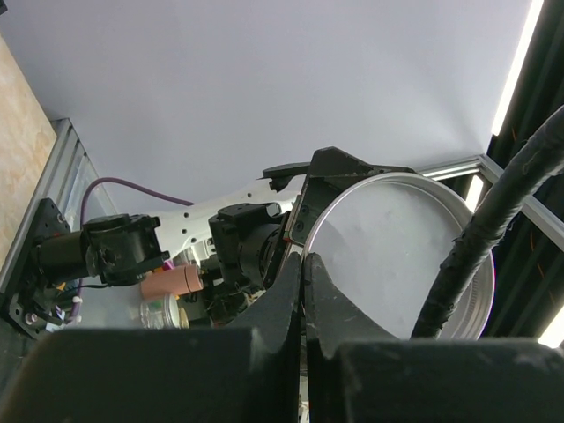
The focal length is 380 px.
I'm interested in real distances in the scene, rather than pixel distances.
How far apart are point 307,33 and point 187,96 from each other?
250 millimetres

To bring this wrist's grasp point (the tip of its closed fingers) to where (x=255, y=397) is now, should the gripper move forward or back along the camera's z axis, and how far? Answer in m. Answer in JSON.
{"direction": "back", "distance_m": 0.113}

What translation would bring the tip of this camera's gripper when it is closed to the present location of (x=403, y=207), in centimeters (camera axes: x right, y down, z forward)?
(4.4, -2.1, 1.5)

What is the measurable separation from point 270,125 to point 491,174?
585mm

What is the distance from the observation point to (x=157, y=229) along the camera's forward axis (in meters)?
0.50

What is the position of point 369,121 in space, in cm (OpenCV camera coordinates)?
(19.6, -20.1, 83.7)

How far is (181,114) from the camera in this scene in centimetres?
74.6

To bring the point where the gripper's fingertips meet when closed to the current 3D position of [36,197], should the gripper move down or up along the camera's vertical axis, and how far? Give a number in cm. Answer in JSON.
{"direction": "up", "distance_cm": 3.8}

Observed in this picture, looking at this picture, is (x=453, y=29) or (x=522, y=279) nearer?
(x=453, y=29)

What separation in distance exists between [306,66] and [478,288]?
0.65 meters

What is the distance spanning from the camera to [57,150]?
0.64 m

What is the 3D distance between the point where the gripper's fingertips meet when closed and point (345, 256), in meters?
0.02

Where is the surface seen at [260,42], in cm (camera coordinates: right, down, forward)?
(-3.8, -30.2, 68.2)

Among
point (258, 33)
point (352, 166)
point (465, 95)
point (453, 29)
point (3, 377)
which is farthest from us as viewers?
point (465, 95)

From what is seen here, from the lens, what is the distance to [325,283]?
10.7cm

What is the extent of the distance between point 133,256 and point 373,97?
57.4 centimetres

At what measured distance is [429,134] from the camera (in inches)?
35.10

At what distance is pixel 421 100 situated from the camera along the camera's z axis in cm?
82.3

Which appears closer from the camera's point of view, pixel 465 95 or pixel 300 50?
pixel 300 50

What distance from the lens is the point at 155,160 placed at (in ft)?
2.64

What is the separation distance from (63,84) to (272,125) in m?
0.38

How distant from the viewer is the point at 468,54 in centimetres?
76.8

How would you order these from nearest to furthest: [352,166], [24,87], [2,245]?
[352,166]
[2,245]
[24,87]

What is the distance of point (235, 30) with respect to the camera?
26.04 inches

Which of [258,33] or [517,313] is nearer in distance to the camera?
[258,33]

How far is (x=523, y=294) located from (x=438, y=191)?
328.0 centimetres

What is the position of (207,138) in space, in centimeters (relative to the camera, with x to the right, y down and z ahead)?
(-15.2, -14.9, 79.2)
